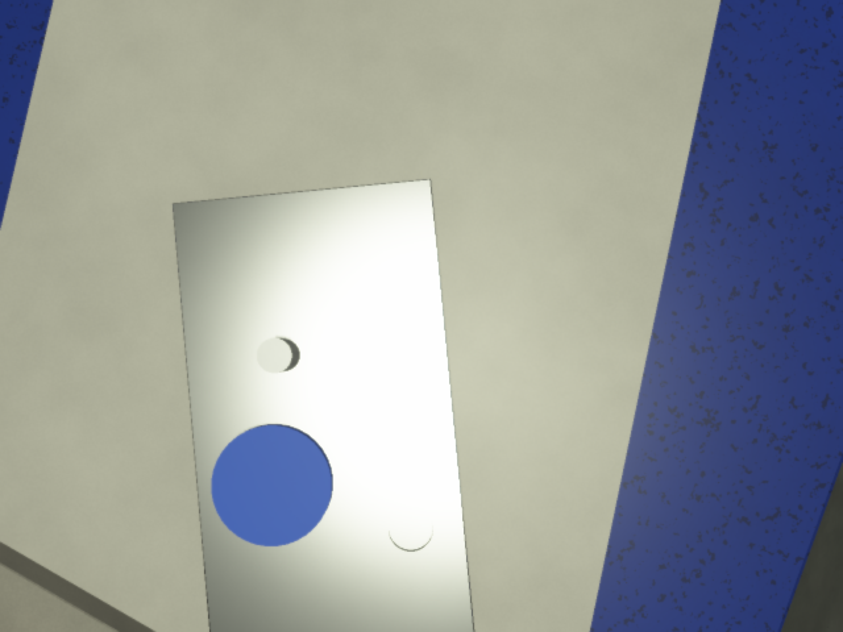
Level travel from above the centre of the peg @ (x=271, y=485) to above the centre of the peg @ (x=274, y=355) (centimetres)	4.6
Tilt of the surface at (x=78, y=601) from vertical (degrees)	1
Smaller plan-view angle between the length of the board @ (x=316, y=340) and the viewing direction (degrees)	6
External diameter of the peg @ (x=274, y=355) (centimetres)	1.2
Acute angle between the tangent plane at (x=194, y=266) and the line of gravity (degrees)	90
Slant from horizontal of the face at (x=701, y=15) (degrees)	0
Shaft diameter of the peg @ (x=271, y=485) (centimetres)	4.3
